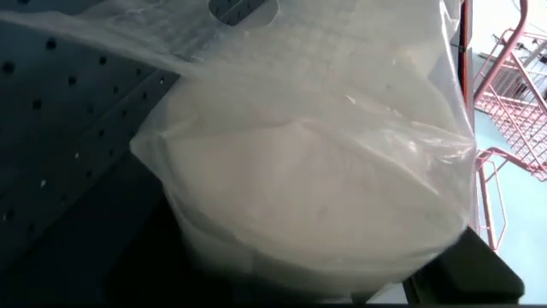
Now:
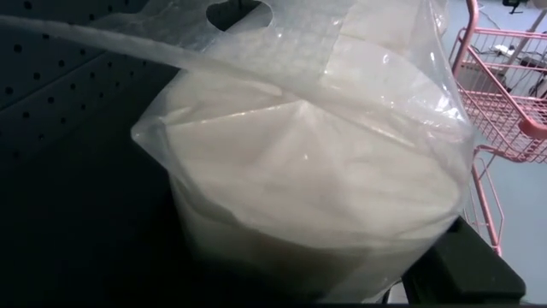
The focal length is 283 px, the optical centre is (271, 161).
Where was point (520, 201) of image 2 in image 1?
[522, 206]
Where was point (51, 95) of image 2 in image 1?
[102, 127]
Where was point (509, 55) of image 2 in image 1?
[531, 49]
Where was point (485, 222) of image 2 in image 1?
[486, 225]
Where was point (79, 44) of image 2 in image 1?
[135, 63]
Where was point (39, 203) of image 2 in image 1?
[96, 268]
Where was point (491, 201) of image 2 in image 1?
[494, 203]
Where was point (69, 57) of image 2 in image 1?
[124, 80]
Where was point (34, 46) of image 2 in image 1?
[89, 74]
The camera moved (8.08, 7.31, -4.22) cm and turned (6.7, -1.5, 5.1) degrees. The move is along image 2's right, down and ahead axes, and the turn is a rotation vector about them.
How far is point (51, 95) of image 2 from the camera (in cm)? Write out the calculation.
Match in image 1: (102, 127)
Lens distortion: small
Without the rotation = (102, 127) rotated by (-6.7, 1.5, -5.1) degrees = (112, 175)
Parallax in y = 175 - 95 = 80 px
Pixels from centre = 175 - 161 = 14 px
Depth = (focal length * move down - pixels from centre * move ahead) / parallax = (283 * 7.31 - 14 * (-4.22)) / 80 = (2068.73 - (-59.08)) / 80 = 2127.81 / 80 = 26.6 cm
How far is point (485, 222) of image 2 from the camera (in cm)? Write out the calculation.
Match in image 1: (486, 225)
Lens distortion: small
Without the rotation = (486, 225) rotated by (-6.7, 1.5, -5.1) degrees = (511, 242)
Parallax in x = 511 - 485 = 26 px
Pixels from centre = 511 - 271 = 240 px
Depth = (focal length * move right - pixels from centre * move ahead) / parallax = (283 * 8.08 - 240 * (-4.22)) / 26 = (2286.64 - (-1012.8)) / 26 = 3299.44 / 26 = 126.9 cm
